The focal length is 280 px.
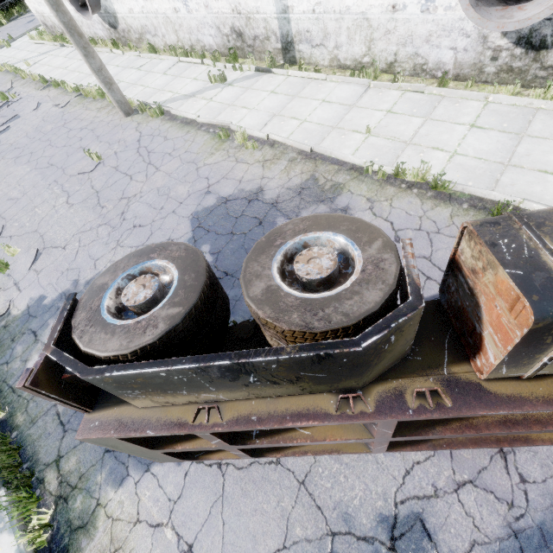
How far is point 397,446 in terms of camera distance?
2947 mm

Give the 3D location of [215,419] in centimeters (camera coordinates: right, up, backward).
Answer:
(-49, -115, -223)

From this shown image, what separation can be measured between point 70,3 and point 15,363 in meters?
18.0

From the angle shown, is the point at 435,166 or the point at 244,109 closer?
the point at 435,166

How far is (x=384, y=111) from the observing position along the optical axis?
732cm

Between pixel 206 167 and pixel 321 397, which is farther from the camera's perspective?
pixel 206 167

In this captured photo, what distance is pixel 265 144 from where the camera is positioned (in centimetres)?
771

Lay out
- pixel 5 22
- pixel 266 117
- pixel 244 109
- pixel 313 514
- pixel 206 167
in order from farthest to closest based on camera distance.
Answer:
pixel 5 22 > pixel 244 109 > pixel 266 117 > pixel 206 167 > pixel 313 514

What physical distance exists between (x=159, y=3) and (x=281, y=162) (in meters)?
10.4

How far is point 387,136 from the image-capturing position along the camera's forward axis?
6.76 metres

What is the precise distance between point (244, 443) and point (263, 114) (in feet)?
28.6

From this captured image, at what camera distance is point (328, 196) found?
20.4ft

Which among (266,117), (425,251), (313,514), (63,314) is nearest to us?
(63,314)

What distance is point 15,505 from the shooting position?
13.4 feet

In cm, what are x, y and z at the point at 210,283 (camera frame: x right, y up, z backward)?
(-58, -6, -242)

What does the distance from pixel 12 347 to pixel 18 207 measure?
5372 mm

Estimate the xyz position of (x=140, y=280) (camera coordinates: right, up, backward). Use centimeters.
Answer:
(-126, -4, -255)

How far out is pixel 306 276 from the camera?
2.15 meters

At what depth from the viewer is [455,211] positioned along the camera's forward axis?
5.31 m

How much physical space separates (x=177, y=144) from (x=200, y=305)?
818 centimetres

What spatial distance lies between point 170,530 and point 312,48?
40.2ft

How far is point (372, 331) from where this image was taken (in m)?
1.68

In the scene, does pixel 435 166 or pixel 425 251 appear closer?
pixel 425 251
